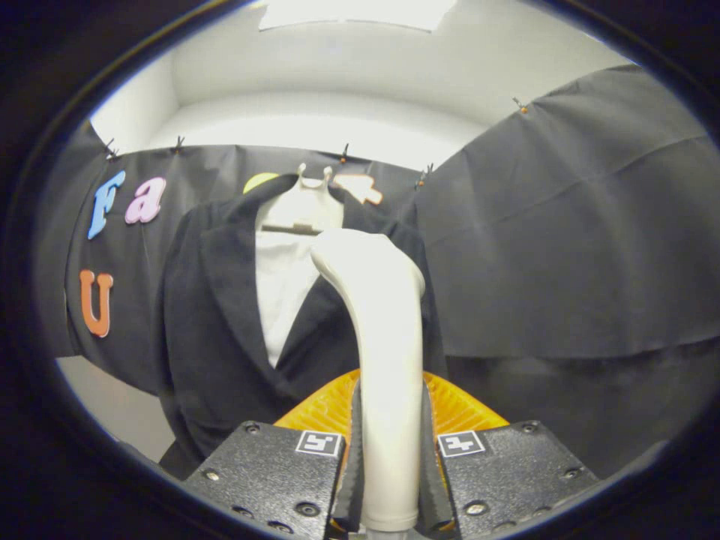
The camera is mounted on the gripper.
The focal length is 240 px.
depth to the spot at (x=309, y=339)	27 centimeters
more distant of the spot at (x=490, y=175) / the spot at (x=574, y=210)	The spot at (x=490, y=175)
the spot at (x=328, y=376) camera range	27 centimeters
